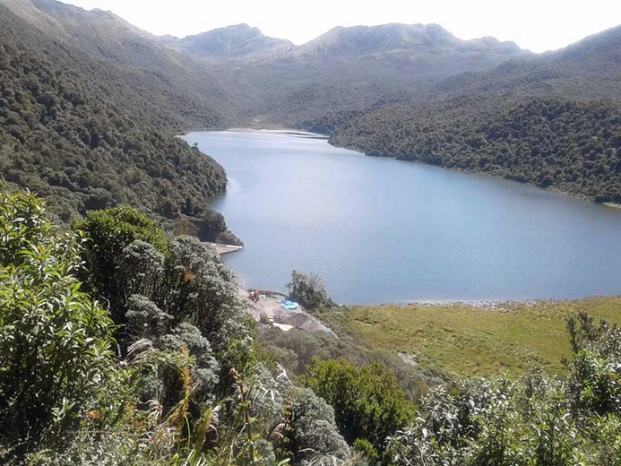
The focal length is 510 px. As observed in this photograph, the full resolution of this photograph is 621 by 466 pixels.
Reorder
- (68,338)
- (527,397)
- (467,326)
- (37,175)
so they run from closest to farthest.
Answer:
(68,338) < (527,397) < (467,326) < (37,175)

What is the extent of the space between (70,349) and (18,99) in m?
47.8

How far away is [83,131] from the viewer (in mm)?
48142

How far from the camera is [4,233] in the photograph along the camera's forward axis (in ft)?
14.7

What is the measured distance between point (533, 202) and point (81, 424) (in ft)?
244

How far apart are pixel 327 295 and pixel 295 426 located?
26.7m

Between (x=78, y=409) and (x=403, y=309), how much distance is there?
29.7 metres

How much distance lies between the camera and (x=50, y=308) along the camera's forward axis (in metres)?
3.23

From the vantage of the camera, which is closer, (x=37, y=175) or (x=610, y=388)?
(x=610, y=388)

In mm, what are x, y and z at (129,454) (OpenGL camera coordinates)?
(-1151, -1412, -3271)

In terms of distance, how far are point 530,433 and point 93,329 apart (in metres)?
3.60

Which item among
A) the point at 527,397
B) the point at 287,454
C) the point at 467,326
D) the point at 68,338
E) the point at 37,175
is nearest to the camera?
the point at 68,338

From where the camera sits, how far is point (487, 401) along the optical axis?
5.50 meters

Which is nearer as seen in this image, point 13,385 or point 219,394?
point 13,385

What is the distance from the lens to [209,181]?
198 ft

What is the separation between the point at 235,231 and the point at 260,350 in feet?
122

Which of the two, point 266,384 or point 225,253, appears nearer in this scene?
point 266,384

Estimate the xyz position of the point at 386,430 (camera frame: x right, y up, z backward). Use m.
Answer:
(1.40, -3.64, -9.32)

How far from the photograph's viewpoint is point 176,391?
19.6ft

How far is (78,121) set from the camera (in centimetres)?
4860

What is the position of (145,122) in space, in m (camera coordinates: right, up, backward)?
(-24.08, 16.18, -75.11)

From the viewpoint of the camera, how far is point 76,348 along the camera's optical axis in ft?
10.8

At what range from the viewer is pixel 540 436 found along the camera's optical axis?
4.09 metres
